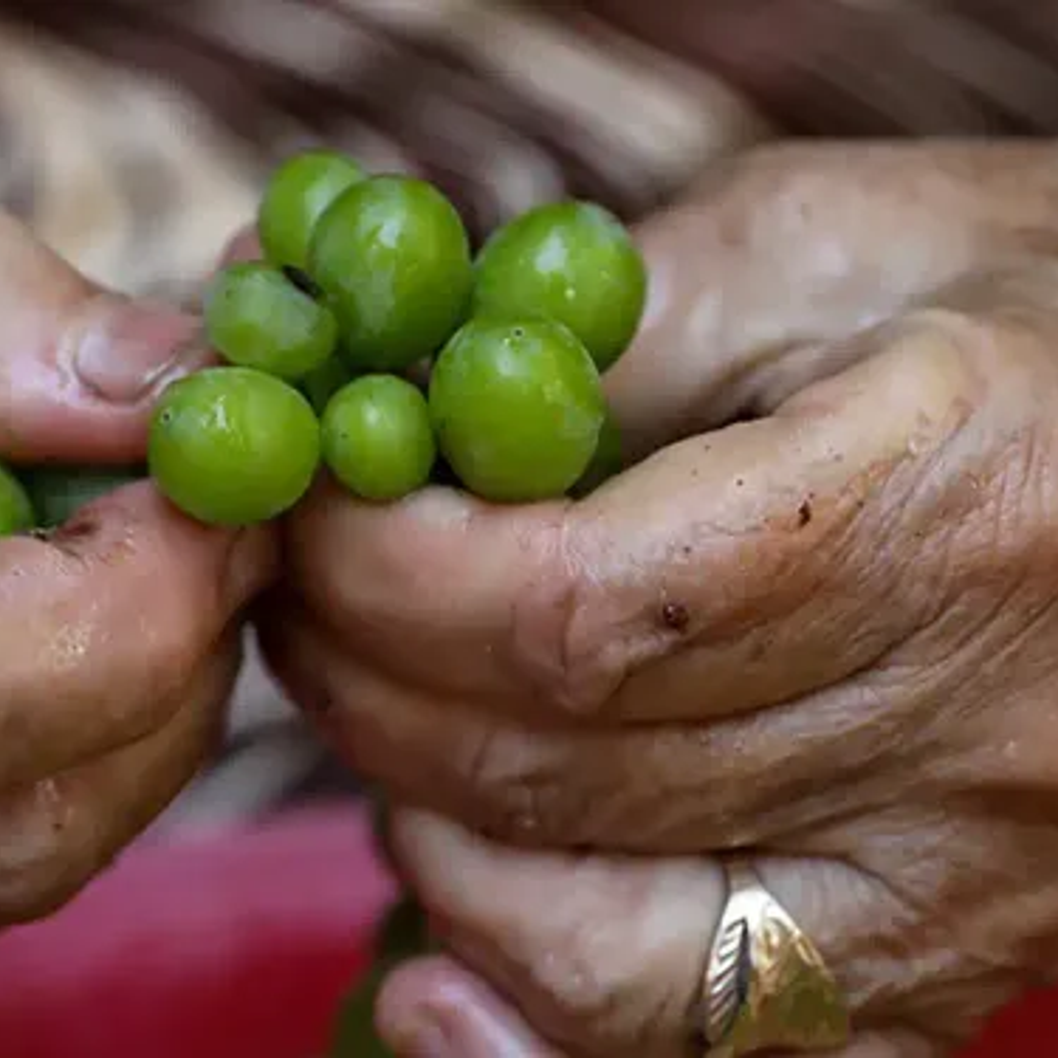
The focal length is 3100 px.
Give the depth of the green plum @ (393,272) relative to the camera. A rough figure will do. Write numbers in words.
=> Three hundred thirty-two millimetres
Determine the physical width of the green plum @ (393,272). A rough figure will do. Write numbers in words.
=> Seventeen millimetres
